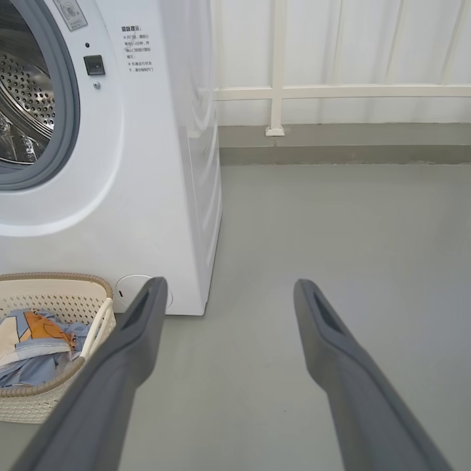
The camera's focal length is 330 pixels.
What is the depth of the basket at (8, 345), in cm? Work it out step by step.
Real size ≈ 23.5 cm
Opposite edges: (2, 420), (14, 274)
Size in pixels = √((14 − 2)² + (420 − 274)²) = 146 px
Distance = focal length × real size ÷ size in pixels = 330 × 23.5 ÷ 146 = 53.1 cm
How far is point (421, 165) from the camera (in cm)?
109.0
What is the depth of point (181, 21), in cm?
39.9
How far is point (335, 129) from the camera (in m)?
1.22
